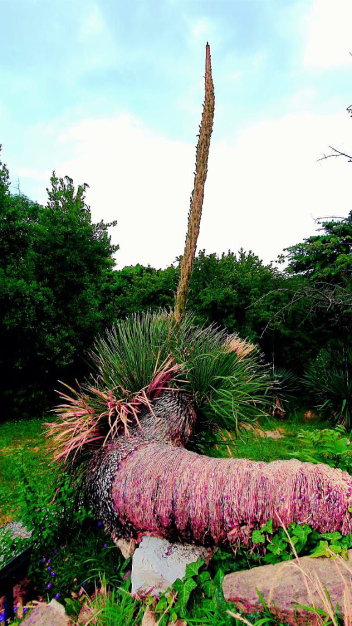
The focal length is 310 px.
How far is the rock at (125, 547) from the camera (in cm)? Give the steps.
Edge pixels: (113, 541), (135, 541)
True span ≈ 14.8 cm
Span in the image = 135 - 113 = 22 px
Depth = focal length * true span / span in the image = 310 * 14.8 / 22 = 208.5 cm
